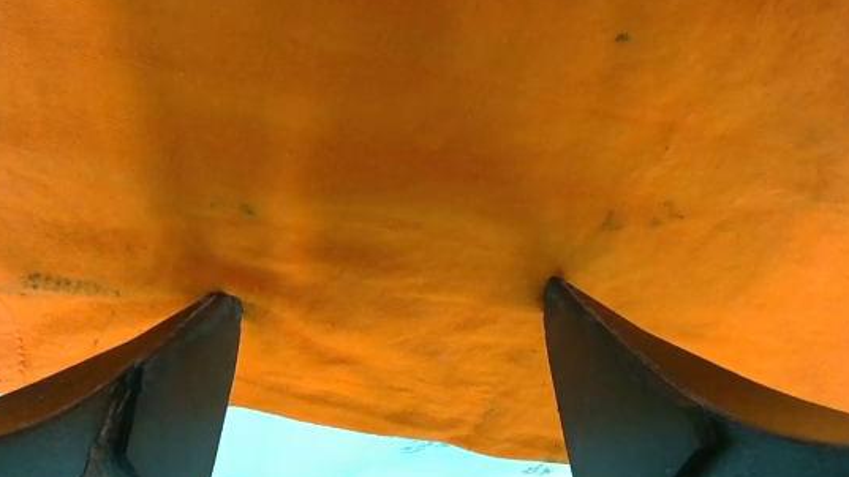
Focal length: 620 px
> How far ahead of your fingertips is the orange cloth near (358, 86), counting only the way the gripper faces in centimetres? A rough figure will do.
about 1 cm
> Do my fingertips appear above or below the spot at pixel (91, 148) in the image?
below
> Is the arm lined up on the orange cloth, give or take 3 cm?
no
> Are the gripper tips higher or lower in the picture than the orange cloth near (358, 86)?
lower
